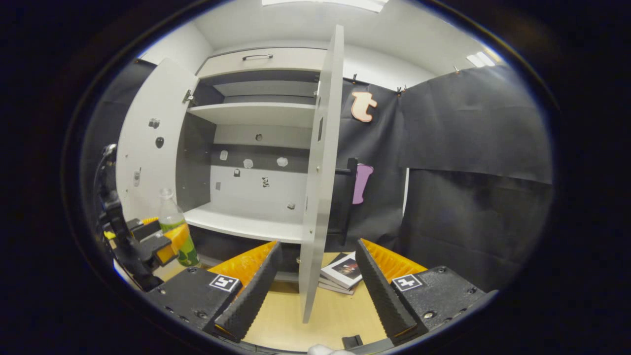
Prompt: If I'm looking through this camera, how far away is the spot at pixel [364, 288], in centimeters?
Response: 55.4 cm

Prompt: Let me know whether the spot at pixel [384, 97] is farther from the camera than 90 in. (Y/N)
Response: N

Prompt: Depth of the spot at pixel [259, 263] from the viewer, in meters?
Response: 0.102 m

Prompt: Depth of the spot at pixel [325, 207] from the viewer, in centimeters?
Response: 18.3 cm

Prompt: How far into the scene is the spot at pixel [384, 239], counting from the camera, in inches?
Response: 41.1 in

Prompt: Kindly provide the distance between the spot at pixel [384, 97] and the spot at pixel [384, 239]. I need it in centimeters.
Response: 121.6 cm

